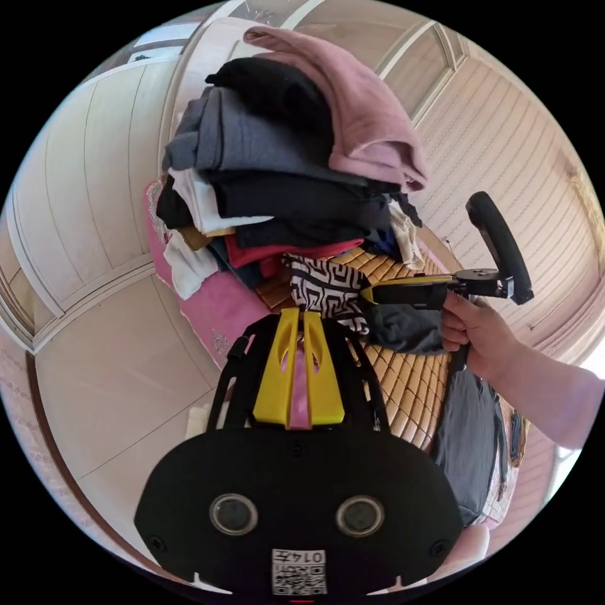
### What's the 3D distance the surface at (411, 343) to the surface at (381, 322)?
Approx. 3.3 inches.

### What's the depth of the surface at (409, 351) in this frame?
Approx. 12.1 inches.

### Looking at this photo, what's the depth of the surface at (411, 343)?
Approx. 12.6 inches.

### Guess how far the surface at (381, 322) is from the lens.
Approx. 12.4 inches.

